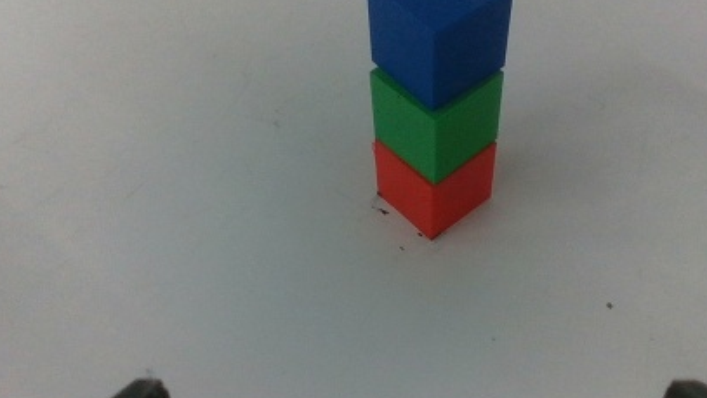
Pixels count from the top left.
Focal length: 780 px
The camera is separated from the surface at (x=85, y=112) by 55 centimeters.
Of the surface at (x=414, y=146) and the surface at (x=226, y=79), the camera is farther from the surface at (x=226, y=79).
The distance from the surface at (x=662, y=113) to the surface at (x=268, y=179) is 26 centimeters.
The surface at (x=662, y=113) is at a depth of 51 centimeters.
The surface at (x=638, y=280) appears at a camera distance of 44 centimeters.
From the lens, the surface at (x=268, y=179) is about 50 centimeters away.
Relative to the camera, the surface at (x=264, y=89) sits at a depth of 54 centimeters.
